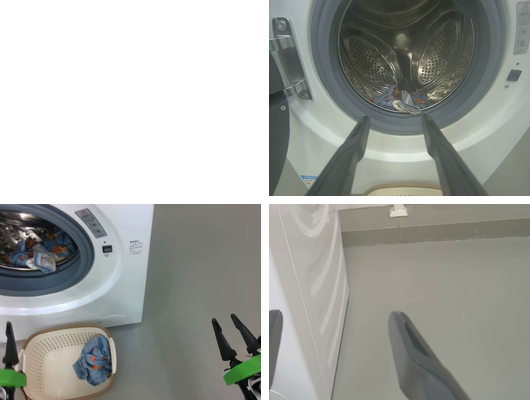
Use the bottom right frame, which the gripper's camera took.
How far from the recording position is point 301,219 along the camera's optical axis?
1.244 ft

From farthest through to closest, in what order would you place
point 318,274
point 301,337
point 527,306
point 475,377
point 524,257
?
1. point 524,257
2. point 527,306
3. point 475,377
4. point 318,274
5. point 301,337

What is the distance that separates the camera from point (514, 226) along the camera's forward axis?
3.723ft

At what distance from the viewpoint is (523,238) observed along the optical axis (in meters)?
1.156

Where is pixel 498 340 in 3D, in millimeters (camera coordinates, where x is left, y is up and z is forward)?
(-228, -92, 731)

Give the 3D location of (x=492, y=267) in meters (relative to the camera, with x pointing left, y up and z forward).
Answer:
(-0.291, 0.113, 0.991)

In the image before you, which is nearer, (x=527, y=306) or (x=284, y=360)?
(x=284, y=360)

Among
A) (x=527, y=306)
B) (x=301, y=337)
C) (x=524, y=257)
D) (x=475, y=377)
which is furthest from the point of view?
(x=524, y=257)

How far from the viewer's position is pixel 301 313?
0.384m

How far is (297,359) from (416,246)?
0.824 m

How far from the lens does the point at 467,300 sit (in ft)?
2.815

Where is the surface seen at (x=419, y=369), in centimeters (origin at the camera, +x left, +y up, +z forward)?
(-0.5, -2.1, 8.7)

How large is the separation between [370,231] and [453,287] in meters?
0.423

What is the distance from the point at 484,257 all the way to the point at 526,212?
276mm

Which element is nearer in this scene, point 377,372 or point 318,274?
point 318,274

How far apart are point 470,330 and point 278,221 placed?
58.2cm

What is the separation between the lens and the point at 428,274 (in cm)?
96.6

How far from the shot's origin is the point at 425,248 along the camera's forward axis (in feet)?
3.655

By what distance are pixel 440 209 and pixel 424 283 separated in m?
0.459

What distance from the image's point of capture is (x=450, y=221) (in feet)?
3.700

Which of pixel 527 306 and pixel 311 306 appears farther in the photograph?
pixel 527 306

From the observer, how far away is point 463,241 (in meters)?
1.149

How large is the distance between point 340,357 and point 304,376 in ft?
0.832
